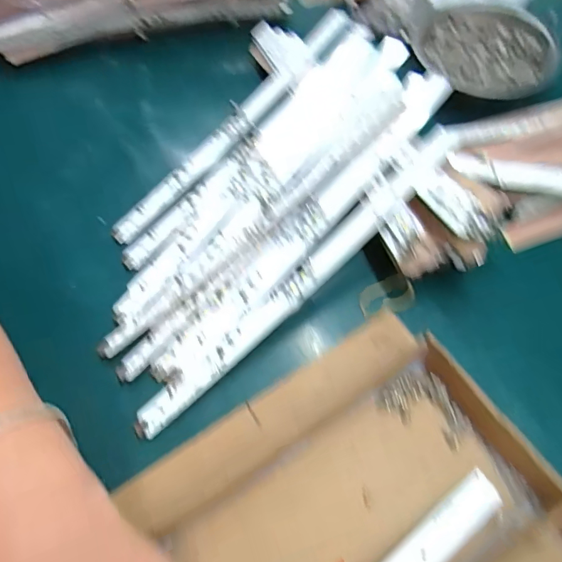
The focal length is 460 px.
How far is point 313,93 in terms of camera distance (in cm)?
38.0

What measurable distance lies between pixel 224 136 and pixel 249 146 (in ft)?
0.09

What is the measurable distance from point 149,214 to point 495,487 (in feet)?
1.00

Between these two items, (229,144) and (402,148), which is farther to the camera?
(229,144)

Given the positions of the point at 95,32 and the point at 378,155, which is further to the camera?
the point at 95,32

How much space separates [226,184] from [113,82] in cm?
19.9

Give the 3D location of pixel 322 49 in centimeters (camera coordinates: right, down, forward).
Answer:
(3.6, -20.6, 40.4)

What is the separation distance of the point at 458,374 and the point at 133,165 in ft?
1.03

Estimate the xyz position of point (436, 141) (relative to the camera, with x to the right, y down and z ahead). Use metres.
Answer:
(0.109, -0.098, 0.319)

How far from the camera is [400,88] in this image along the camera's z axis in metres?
0.35

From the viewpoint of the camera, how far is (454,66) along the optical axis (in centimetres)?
40.2

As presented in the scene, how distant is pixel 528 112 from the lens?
1.284 ft

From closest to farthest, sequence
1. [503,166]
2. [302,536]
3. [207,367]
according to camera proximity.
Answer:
[302,536], [207,367], [503,166]

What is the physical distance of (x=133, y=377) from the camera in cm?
30.6

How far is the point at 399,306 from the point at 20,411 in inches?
9.40

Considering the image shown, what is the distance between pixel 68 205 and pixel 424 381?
1.023 feet

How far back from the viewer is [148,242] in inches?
14.10

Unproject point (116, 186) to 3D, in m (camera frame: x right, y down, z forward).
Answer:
(-0.141, -0.081, 0.394)

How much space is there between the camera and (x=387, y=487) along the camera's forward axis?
27.5 cm

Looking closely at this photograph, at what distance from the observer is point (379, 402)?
0.964 ft

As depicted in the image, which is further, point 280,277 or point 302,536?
point 280,277

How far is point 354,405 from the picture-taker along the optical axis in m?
0.29

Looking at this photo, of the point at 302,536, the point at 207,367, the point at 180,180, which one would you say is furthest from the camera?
the point at 180,180
